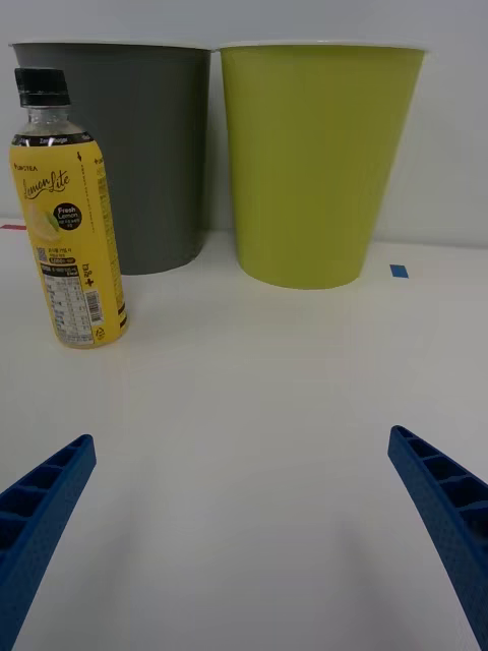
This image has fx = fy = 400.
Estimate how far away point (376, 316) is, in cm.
41.1
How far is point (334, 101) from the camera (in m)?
0.340
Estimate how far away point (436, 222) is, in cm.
57.5
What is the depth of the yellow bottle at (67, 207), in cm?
28.8
